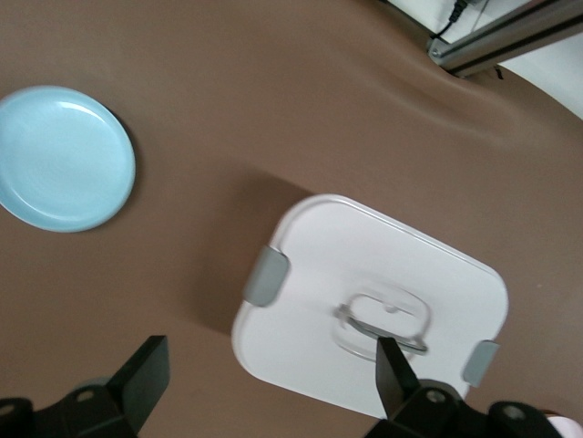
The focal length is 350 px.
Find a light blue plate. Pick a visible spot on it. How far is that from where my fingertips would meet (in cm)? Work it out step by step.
Where the fingertips would meet: pixel (272, 356), depth ≈ 16.4 cm
Light blue plate: pixel (67, 160), depth ≈ 47.5 cm
Forward = object depth - fingertip depth = 47.5 - 16.4 = 31.1 cm
Right of the fingertips ≈ -29.7 cm
Down from the fingertips ≈ -14.7 cm
Distance = √(forward² + right² + down²) = √(31.1² + (-29.7)² + (-14.7)²) = 45.4 cm
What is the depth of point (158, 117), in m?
0.491
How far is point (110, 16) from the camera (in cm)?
46.2
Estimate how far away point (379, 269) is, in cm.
41.7
